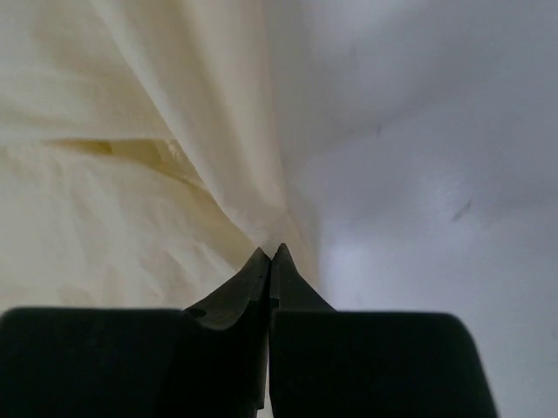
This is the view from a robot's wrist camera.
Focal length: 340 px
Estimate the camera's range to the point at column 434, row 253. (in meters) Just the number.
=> 0.198
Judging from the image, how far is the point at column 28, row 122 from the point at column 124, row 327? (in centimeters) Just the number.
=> 19.8
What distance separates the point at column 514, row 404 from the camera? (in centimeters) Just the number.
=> 24.0
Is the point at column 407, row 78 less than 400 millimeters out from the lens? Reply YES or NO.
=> YES
